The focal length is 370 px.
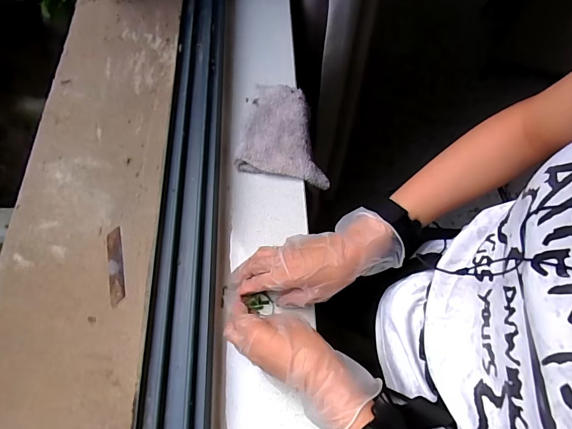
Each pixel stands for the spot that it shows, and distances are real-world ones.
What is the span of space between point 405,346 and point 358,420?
0.096 metres

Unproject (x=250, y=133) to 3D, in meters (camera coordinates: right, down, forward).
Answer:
(-0.051, -0.116, 0.531)

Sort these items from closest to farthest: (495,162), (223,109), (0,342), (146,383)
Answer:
(495,162) < (146,383) < (0,342) < (223,109)

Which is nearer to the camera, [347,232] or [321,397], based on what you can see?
[321,397]

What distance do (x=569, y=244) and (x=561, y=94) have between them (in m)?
0.207

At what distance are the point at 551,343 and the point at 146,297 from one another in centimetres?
41.1

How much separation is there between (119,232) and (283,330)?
285 millimetres

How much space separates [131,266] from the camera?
481 mm

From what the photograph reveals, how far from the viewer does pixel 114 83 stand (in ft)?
2.018

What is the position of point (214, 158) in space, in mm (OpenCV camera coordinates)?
(-100, -78, 514)

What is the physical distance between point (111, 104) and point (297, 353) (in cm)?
49.5

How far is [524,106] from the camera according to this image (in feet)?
1.188

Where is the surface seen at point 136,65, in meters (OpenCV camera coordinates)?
(-0.258, -0.257, 0.639)

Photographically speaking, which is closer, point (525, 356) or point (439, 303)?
point (525, 356)

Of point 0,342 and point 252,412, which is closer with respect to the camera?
point 252,412

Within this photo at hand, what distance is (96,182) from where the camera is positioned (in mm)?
532

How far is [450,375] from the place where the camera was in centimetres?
28.5

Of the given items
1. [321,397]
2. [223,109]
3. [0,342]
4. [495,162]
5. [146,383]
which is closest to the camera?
[321,397]

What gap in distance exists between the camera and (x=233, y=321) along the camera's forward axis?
1.240 ft

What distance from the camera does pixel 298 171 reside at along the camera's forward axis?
19.86 inches

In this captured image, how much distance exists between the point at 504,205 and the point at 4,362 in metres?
0.575

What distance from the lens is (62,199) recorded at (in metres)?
0.526

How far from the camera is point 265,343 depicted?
34.0 cm
